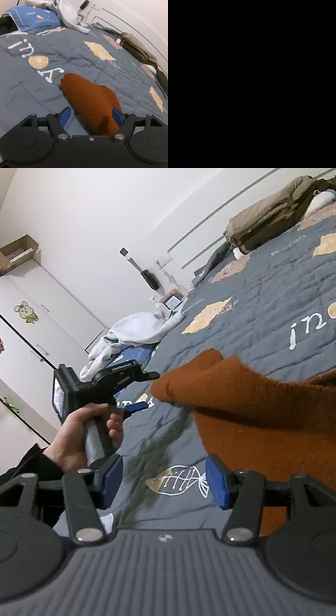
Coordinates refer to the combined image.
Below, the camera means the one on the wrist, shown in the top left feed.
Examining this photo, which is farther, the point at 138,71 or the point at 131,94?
the point at 138,71

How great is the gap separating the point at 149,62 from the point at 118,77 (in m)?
0.93

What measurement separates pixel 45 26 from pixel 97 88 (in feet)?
1.66

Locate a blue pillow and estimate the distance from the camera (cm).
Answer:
(33, 18), 39.5 cm

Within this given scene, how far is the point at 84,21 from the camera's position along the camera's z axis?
53.06 inches

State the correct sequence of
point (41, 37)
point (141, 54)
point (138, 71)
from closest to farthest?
point (41, 37) → point (138, 71) → point (141, 54)

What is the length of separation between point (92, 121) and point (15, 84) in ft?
0.60

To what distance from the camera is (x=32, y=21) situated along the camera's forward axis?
392mm

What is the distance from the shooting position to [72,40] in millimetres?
455

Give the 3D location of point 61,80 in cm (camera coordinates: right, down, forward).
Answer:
(-5.4, -0.9, 22.6)

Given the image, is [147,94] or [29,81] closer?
[29,81]

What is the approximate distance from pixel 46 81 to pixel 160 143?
0.783 feet

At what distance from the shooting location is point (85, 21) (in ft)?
4.39

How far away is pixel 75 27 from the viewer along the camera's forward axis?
0.60 m

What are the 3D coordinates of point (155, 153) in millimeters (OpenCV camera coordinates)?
(42, 43, 35)

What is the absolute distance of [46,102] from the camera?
0.19 metres

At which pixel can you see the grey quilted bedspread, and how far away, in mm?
(24, 90), 181 mm

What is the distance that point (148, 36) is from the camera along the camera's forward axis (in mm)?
1042

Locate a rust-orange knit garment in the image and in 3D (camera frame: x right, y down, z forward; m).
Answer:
[89,98], at (0.010, 0.029, 0.195)

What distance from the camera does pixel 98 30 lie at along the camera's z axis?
101.5cm
